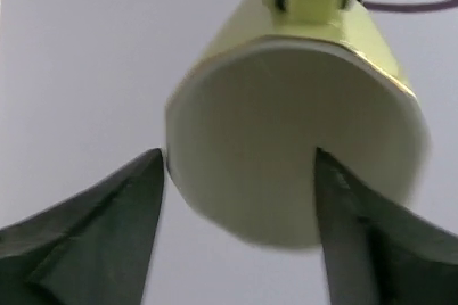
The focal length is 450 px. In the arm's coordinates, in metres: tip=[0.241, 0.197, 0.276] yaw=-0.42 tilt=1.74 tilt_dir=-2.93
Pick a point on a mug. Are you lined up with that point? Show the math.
Mug: at (303, 79)
Spot straight below the gripper: (189, 164)
Error right in the image ≈ -0.001 m
Error up in the image ≈ -0.027 m (measured parallel to the ground, though from here the point appears above the landing spot)
Image right, in the arm's axes = (cos(yaw), sin(yaw)) = (cos(-0.42), sin(-0.42)) = (0.913, -0.408)
Image up, in the arm's axes = (-sin(yaw), cos(yaw)) = (0.408, 0.913)
Move = error right × image right + error up × image up = -0.001 × (0.913, -0.408) + (-0.027) × (0.408, 0.913) = (-0.012, -0.024) m
Goal = tip + move = (0.241, 0.197) + (-0.012, -0.024) = (0.229, 0.173) m
Distance to move = √((-0.012)² + (-0.024)²) = 0.027 m
Lined up (within 0.02 m)? 0.027 ≥ 0.02, so no
